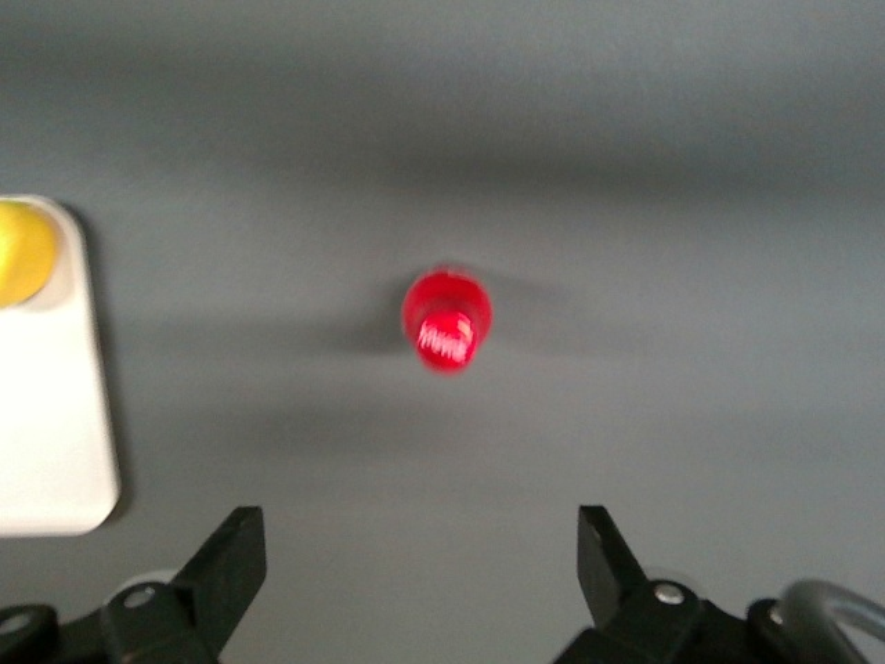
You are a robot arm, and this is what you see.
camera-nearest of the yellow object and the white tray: The yellow object
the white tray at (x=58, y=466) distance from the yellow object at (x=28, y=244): 7.0 in
